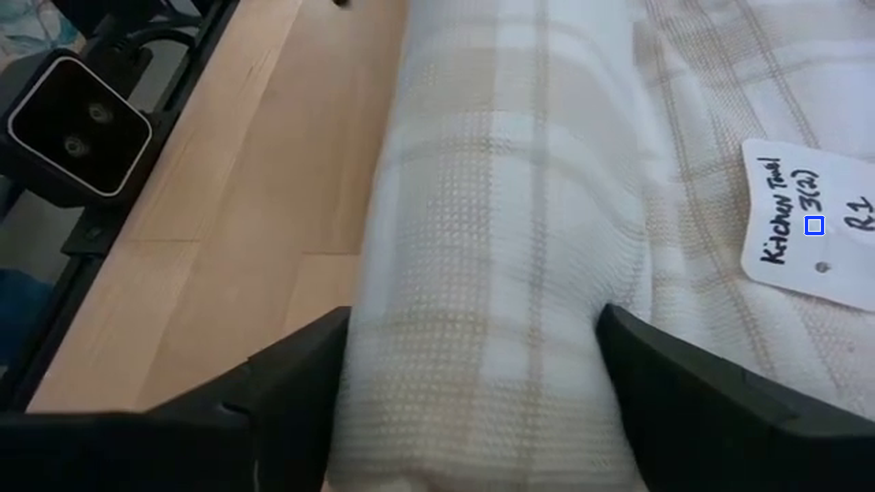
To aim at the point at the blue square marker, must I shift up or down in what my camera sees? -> Up.
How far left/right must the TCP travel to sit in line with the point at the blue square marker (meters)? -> Right by 0.096 meters.
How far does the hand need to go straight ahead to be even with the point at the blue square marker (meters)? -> ~0.023 meters.
